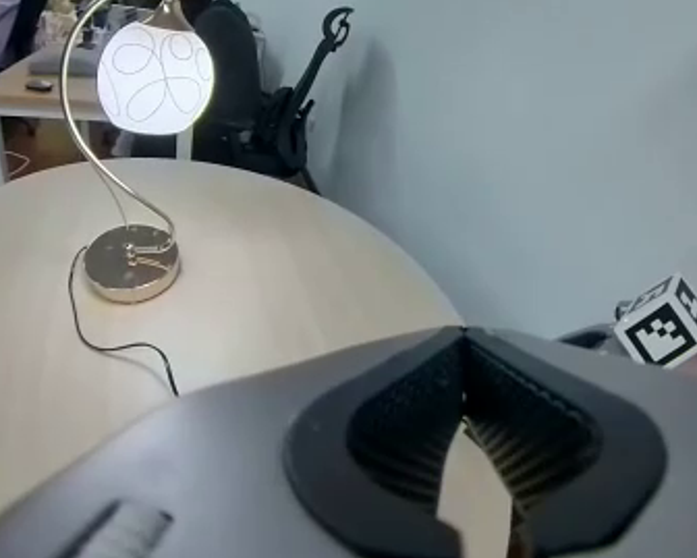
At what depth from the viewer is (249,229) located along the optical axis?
633 mm

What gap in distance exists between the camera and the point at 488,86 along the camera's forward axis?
0.72m

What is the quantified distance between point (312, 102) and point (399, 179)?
25.66 inches

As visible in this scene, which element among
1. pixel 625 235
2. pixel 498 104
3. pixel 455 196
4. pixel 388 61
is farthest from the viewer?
pixel 388 61

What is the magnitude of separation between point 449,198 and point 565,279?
459 millimetres

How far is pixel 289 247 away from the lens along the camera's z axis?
624 millimetres

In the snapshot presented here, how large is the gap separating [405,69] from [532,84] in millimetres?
615

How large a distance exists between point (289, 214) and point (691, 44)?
3.047 feet

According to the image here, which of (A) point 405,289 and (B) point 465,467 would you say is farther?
(A) point 405,289

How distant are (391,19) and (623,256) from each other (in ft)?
4.34

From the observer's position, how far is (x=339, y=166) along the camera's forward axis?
5.437 ft

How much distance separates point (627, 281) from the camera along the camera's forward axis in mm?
513

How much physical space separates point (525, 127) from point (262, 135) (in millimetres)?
1155

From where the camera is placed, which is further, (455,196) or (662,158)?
(455,196)

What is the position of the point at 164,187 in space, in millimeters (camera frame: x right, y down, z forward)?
(-396, -167, 649)

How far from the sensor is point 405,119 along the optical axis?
1089 mm

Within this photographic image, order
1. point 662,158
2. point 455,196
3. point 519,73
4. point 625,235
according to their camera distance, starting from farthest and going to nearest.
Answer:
point 455,196, point 519,73, point 625,235, point 662,158

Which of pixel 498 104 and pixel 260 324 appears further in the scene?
pixel 498 104

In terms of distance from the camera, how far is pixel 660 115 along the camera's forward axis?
352 mm

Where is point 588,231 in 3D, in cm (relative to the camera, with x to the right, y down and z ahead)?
(53.1, -7.9, 57.0)

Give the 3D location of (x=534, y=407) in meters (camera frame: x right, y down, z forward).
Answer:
(0.045, 0.037, 0.075)

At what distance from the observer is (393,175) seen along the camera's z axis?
3.996ft

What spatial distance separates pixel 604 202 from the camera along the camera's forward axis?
51.7 centimetres
